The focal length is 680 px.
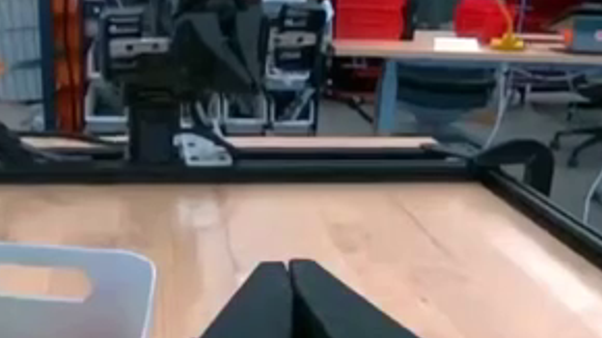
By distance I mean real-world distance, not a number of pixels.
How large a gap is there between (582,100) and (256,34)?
12.860ft

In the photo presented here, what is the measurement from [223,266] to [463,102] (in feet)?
8.454

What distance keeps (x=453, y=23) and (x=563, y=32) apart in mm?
491

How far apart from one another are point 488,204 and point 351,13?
5.998ft

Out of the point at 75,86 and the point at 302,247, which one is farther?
the point at 75,86

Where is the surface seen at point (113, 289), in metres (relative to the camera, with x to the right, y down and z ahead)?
(-0.101, 0.065, 0.351)

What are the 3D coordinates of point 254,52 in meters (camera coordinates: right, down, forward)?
(-0.036, -0.087, 0.504)

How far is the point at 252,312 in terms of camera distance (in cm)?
8.4

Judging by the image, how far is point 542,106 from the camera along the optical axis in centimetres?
429.0

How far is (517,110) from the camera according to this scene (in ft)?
13.872

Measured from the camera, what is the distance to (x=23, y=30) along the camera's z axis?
2639 mm

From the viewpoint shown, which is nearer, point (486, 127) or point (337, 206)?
point (337, 206)

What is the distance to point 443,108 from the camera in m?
2.964

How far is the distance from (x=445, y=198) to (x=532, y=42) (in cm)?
208.2

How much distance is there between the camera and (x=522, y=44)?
2508mm

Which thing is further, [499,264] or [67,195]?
[67,195]

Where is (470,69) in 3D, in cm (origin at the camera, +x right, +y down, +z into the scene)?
(70.3, -42.1, 295.8)

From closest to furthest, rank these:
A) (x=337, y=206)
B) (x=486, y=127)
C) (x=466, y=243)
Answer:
(x=466, y=243)
(x=337, y=206)
(x=486, y=127)

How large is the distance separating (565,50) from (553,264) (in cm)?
211.4

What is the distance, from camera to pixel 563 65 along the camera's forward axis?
240.3 centimetres

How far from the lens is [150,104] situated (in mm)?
688

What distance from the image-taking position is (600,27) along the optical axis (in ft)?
8.239

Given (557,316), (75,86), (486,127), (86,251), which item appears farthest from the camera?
(486,127)
